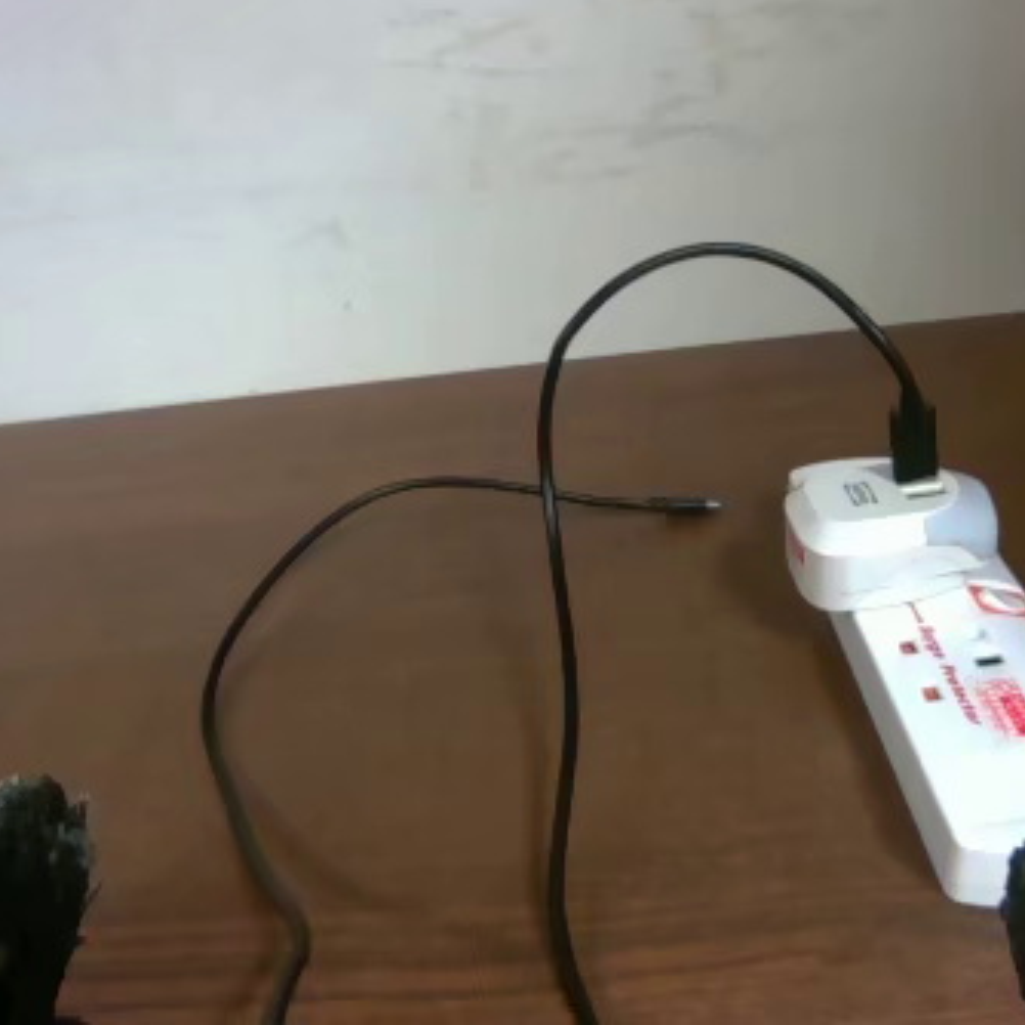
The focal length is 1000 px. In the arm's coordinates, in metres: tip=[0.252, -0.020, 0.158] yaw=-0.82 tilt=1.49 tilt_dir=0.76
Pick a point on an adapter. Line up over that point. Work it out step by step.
Adapter: pixel (876, 523)
Going straight down, the gripper lands: below the image
Error right in the image: about 0.094 m
Error up in the image: about 0.225 m
Image right, in the arm's axes = (cos(yaw), sin(yaw)) = (cos(-0.82), sin(-0.82)) = (0.682, -0.731)
Image up, in the arm's axes = (-sin(yaw), cos(yaw)) = (0.731, 0.682)
Move = error right * image right + error up * image up = 0.094 * (0.682, -0.731) + 0.225 * (0.731, 0.682) = (0.229, 0.085) m
Target = tip + move = (0.252, -0.020) + (0.229, 0.085) = (0.481, 0.065) m
Distance to move = sqrt(0.229^2 + 0.085^2) = 0.244 m
Already lined up (within 0.02 m)? 0.244 >= 0.02, so no
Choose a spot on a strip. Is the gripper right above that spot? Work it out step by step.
Strip: pixel (998, 701)
Going straight down, the gripper lands: below the image
Error right in the image: about 0.118 m
Error up in the image: about 0.168 m
Image right, in the arm's axes = (cos(yaw), sin(yaw)) = (cos(-0.82), sin(-0.82)) = (0.682, -0.731)
Image up, in the arm's axes = (-sin(yaw), cos(yaw)) = (0.731, 0.682)
Move = error right * image right + error up * image up = 0.118 * (0.682, -0.731) + 0.168 * (0.731, 0.682) = (0.203, 0.028) m
Target = tip + move = (0.252, -0.020) + (0.203, 0.028) = (0.455, 0.008) m
Distance to move = sqrt(0.203^2 + 0.028^2) = 0.205 m
Lined up (within 0.02 m)? 0.205 >= 0.02, so no
